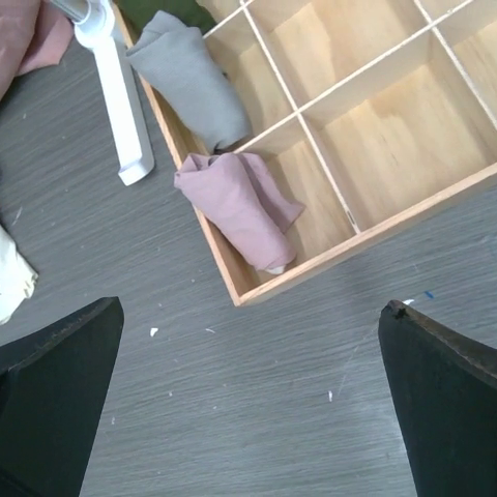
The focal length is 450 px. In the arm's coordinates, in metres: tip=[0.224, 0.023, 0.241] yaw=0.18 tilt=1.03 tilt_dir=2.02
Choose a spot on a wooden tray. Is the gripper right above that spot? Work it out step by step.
Wooden tray: at (411, 98)
Going straight down, the gripper lands at: (370, 302)
Error right in the picture ≈ 0.039 m
Error up in the picture ≈ 0.160 m
Picture right, in the arm's axes = (cos(yaw), sin(yaw)) = (cos(0.18), sin(0.18)) = (0.984, 0.179)
Picture up, in the arm's axes = (-sin(yaw), cos(yaw)) = (-0.179, 0.984)
Move = error right · picture right + error up · picture up = 0.039 · (0.984, 0.179) + 0.160 · (-0.179, 0.984) = (0.010, 0.164) m
Target = tip + move = (0.224, 0.023) + (0.010, 0.164) = (0.234, 0.187) m
Distance to move = √(0.010² + 0.164²) = 0.164 m
Lined up (within 0.02 m)? 0.164 ≥ 0.02, so no
